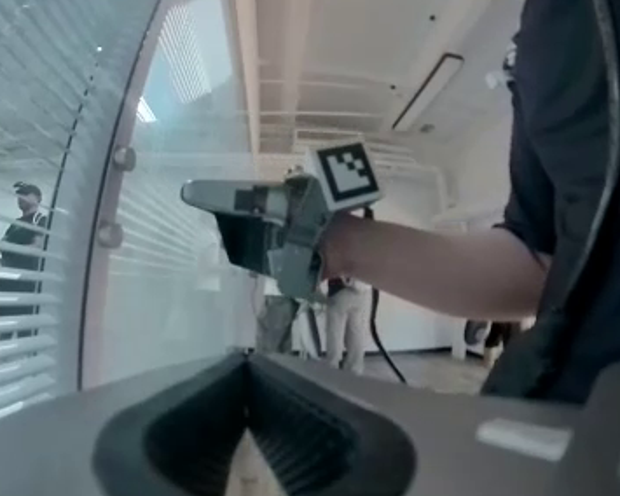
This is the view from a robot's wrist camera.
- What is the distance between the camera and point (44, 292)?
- Close to 6.4 in.
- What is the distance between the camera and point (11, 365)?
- Close to 4.7 in.
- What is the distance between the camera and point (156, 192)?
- Close to 15.6 in.
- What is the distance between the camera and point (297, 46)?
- Close to 85.5 in.
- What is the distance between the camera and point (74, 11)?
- Close to 5.3 in.
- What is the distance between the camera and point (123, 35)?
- Close to 9.0 in.
